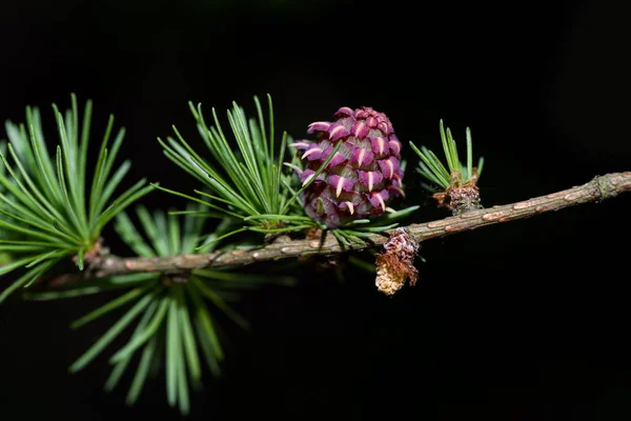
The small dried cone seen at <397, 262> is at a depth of 5.7 inches.
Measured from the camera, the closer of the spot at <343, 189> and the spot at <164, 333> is the spot at <343, 189>.
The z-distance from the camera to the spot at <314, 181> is 6.0 inches.
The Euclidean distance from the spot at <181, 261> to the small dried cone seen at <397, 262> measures 1.9 inches.
